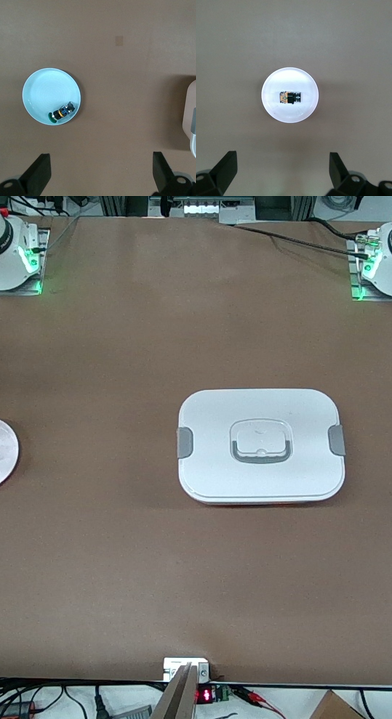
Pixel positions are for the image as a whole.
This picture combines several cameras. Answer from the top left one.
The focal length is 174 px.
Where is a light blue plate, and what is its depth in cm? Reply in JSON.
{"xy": [45, 88], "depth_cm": 55.4}
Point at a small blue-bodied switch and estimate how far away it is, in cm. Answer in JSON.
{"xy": [64, 112], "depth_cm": 53.1}
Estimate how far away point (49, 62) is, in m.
0.544
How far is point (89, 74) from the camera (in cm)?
54.9
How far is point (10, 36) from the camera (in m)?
0.532
